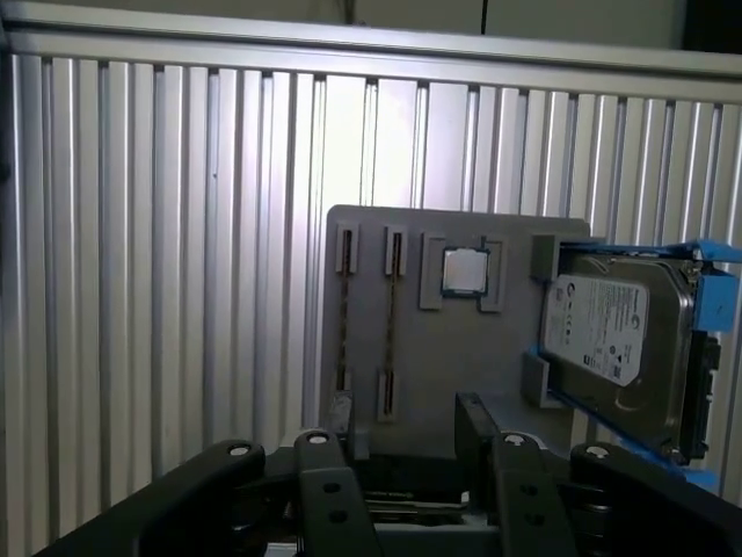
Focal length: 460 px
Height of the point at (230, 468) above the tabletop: 26 cm
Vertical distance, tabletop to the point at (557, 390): 5 cm
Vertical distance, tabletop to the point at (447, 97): 0 cm
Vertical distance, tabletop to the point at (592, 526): 26 cm
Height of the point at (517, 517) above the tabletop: 28 cm
